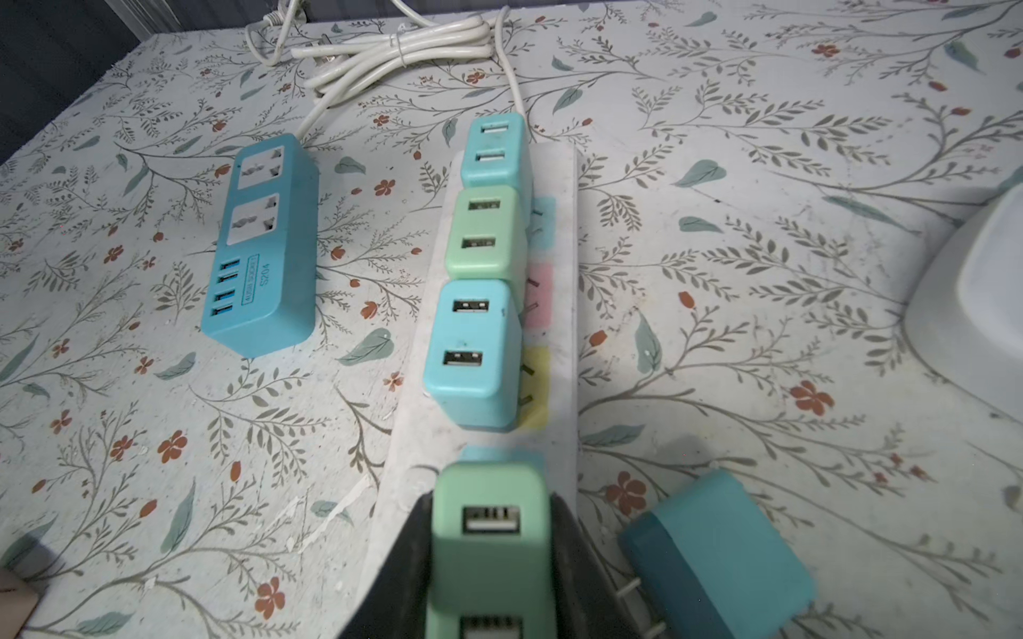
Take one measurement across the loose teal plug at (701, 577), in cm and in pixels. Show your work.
Actual size ~ 4.7 cm
Edges: (655, 608), (775, 530)
Size in the image = sqrt((775 - 655)**2 + (608 - 530)**2) = 143 px
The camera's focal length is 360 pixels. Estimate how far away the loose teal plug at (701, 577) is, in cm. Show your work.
Depth = focal length * actual size / size in the image = 360 * 4.7 / 143 = 11.8 cm
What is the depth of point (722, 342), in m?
0.175
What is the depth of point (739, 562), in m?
0.116
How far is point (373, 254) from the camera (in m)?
0.244
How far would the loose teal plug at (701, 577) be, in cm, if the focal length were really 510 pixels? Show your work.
Depth = focal length * actual size / size in the image = 510 * 4.7 / 143 = 16.8 cm
